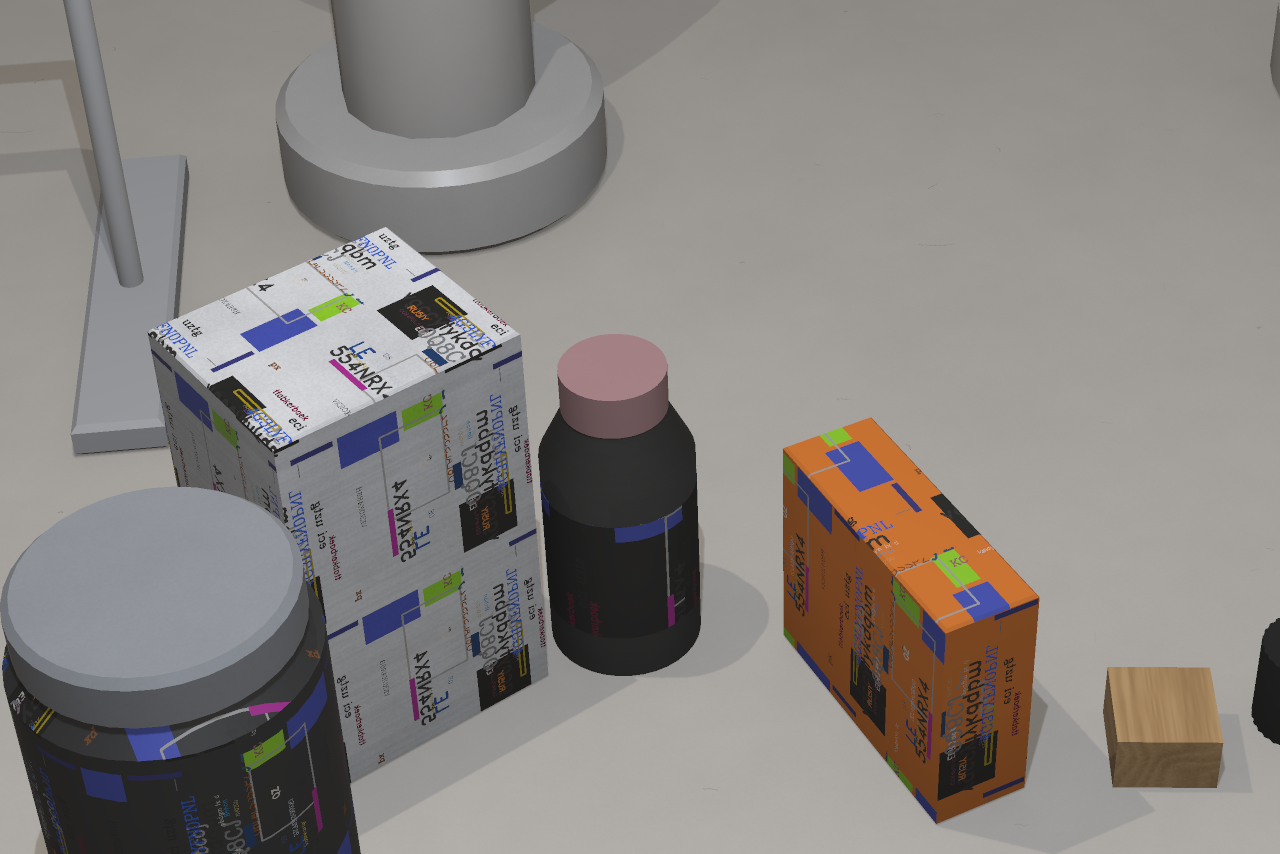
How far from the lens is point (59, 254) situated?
36.67 inches

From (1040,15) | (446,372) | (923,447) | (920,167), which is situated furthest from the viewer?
(1040,15)

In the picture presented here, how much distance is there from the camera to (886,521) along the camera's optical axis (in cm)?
69.3

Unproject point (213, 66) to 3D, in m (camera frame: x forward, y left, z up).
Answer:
(1.029, 0.168, 0.142)

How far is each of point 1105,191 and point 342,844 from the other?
17.36 inches

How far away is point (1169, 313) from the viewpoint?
2.886ft

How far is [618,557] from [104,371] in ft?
0.73

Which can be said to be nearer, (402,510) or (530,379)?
(402,510)

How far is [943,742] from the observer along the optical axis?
0.69 m

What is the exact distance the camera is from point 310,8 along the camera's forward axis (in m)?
1.06

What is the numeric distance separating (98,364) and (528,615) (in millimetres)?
206

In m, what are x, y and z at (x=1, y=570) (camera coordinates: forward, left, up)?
(0.800, 0.195, -0.044)

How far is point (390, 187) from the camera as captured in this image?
902mm

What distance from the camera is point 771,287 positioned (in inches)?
35.42

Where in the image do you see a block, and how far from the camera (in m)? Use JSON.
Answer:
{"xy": [1162, 727], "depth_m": 0.706}

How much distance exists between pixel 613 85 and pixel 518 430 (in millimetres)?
340

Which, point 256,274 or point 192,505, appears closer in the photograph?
point 192,505

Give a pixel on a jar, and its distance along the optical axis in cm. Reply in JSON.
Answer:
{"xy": [175, 682], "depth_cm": 55.0}

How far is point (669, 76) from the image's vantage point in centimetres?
101.0
